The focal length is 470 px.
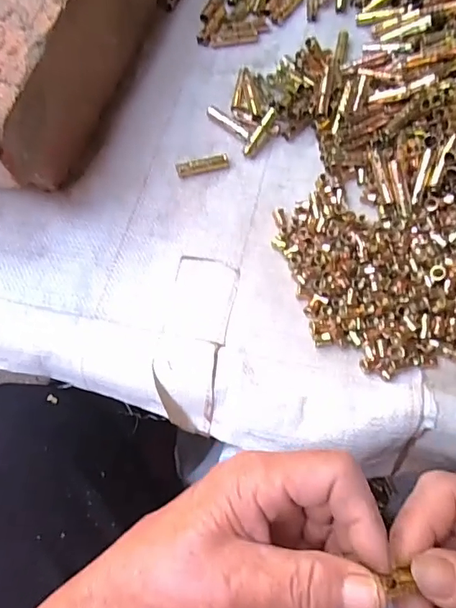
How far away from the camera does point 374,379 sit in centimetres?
30.1

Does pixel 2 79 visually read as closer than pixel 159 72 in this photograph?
Yes

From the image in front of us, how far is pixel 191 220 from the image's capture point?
34.6 cm

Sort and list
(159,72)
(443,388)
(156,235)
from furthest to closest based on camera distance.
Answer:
(159,72) > (156,235) > (443,388)

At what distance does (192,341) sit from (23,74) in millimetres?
184

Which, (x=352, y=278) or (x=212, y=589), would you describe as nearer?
(x=212, y=589)

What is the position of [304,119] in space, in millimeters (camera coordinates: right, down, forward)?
(60, -145, 369)

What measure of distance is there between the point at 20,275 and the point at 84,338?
0.207 feet

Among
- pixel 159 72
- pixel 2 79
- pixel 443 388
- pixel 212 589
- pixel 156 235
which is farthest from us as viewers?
pixel 159 72

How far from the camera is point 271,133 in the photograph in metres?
0.370

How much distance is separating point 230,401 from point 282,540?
9.7 cm

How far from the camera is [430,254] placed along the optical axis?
32.3 cm

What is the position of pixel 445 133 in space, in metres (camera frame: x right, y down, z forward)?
(0.152, -0.119, 0.329)

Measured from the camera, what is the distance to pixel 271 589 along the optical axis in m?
0.180

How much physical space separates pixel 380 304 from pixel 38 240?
238mm

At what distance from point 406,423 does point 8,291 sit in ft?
0.890

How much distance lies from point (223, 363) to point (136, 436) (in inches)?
3.60

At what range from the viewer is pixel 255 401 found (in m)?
0.296

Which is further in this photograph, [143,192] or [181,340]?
[143,192]

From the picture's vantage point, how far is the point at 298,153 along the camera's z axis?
36.9 cm

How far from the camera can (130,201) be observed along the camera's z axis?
34.8 cm

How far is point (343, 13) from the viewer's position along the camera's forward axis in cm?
41.3

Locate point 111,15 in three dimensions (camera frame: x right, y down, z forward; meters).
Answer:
(-0.083, -0.206, 0.337)
